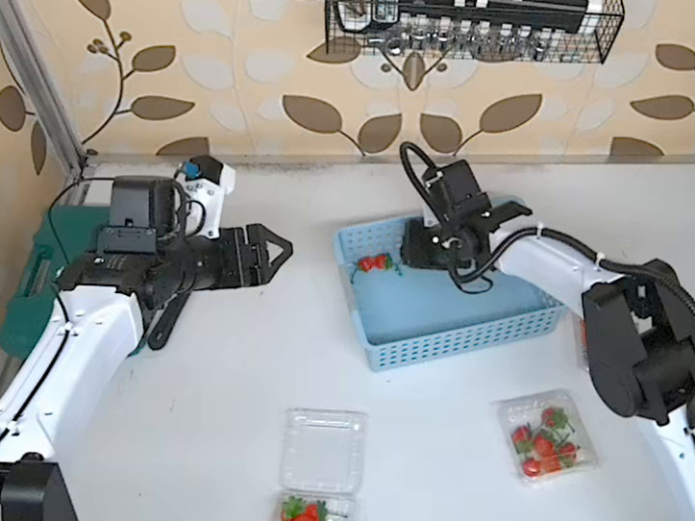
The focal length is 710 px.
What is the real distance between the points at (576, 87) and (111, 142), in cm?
80.7
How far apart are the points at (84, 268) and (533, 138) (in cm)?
84.9
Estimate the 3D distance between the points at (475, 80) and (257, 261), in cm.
55.7
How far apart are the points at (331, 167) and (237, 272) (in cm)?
51.4
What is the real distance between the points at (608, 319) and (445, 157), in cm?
67.8
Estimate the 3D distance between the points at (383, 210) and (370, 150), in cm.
24.2
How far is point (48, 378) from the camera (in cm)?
50.2
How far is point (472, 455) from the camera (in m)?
0.91
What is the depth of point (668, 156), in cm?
126.8
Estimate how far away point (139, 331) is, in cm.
60.8
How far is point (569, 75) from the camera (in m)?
1.15
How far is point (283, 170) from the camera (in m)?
1.24
